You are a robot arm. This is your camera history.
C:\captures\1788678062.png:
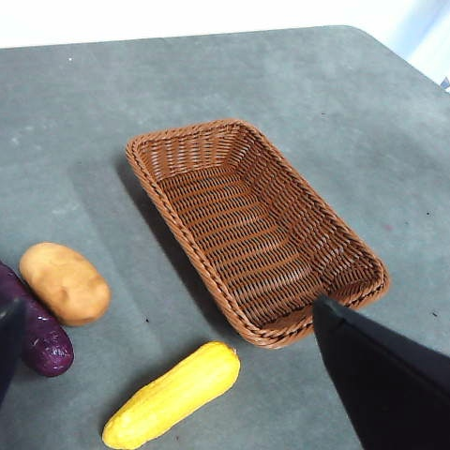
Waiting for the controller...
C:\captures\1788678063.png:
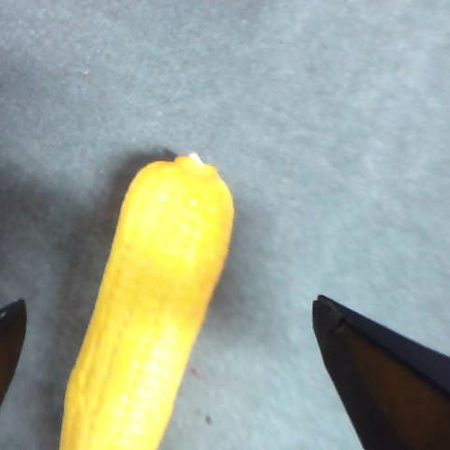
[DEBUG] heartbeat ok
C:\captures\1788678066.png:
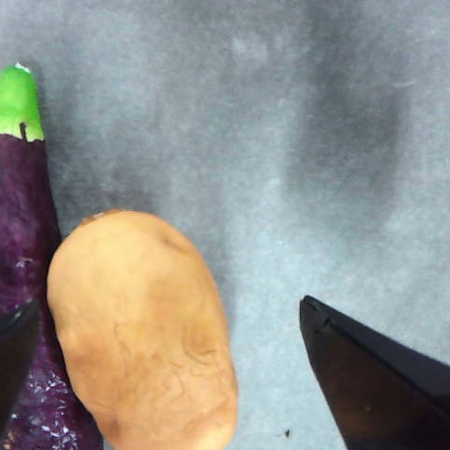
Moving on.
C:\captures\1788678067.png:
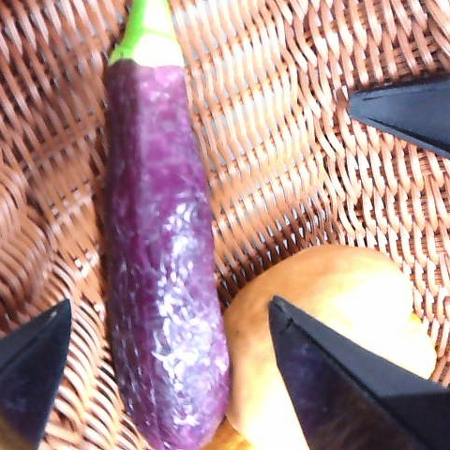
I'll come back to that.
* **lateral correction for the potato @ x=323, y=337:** right
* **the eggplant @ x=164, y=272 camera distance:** 17 cm
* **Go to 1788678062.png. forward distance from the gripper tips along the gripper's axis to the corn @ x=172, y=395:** 16 cm
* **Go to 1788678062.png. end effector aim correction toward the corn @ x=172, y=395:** right 0 cm, down 18 cm
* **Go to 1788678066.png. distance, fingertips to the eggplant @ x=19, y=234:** 6 cm
